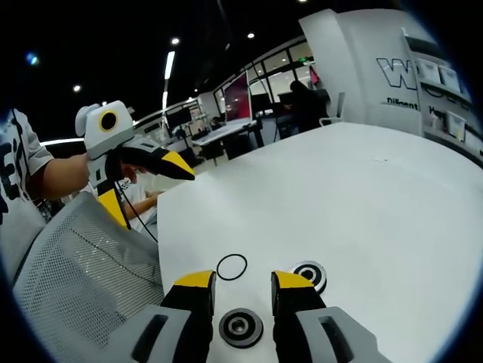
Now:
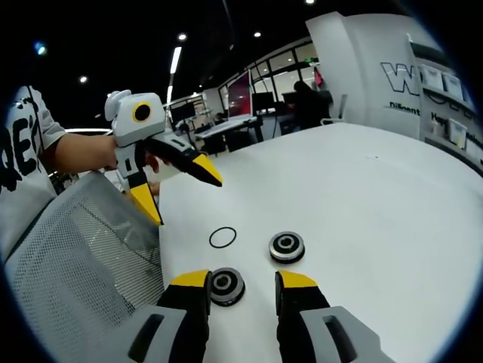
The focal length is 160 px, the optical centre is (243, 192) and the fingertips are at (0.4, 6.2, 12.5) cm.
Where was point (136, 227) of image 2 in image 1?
[133, 250]
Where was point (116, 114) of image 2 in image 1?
[85, 127]
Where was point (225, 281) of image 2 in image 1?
[241, 327]
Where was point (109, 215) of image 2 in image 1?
[104, 239]
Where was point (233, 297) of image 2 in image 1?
[250, 341]
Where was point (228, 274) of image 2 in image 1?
[243, 316]
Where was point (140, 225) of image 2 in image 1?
[138, 248]
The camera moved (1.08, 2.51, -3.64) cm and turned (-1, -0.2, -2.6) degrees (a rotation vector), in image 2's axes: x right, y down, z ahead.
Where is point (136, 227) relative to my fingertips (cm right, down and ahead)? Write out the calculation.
Same point in image 1: (133, 250)
Lens distortion: too large to triangulate
Estimated depth ≈ 25.7 cm
Right of the camera ≈ -20.9 cm
Down from the camera ≈ 6.8 cm
From the fingertips = (right, down, depth) - fingertips = (-20.9, 6.8, 25.7) - (0.4, 6.2, 12.5) = (-21.3, 0.6, 13.2) cm
If I closed now, would that point be between the fingertips? no
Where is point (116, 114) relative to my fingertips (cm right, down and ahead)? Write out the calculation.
Same point in image 1: (85, 127)
Lens distortion: too large to triangulate
Estimated depth ≈ 13.3 cm
Right of the camera ≈ -15.5 cm
Down from the camera ≈ -9.5 cm
From the fingertips = (right, down, depth) - fingertips = (-15.5, -9.5, 13.3) - (0.4, 6.2, 12.5) = (-15.9, -15.7, 0.8) cm
If I closed now, would that point be between the fingertips? no
